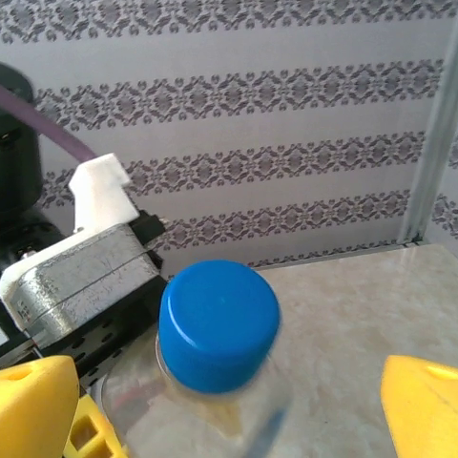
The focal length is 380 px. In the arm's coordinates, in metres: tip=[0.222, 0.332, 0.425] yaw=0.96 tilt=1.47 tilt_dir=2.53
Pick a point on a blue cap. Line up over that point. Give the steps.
Blue cap: pixel (220, 315)
Spot straight below the gripper: (230, 374)
Gap right in the picture: about -0.002 m
Gap up in the picture: about 0.006 m
Picture right, in the arm's axes = (cos(yaw), sin(yaw)) = (cos(0.96), sin(0.96)) = (0.574, 0.819)
Picture up, in the arm's axes = (-sin(yaw), cos(yaw)) = (-0.819, 0.574)
Move = gap right * picture right + gap up * picture up = -0.002 * (0.574, 0.819) + 0.006 * (-0.819, 0.574) = (-0.006, 0.002) m
New position = tip + move = (0.222, 0.332) + (-0.006, 0.002) = (0.216, 0.334) m
Distance to move = sqrt((-0.006)^2 + 0.002^2) = 0.006 m
Lined up before the move (within 0.02 m)? 0.006 < 0.02, so yes
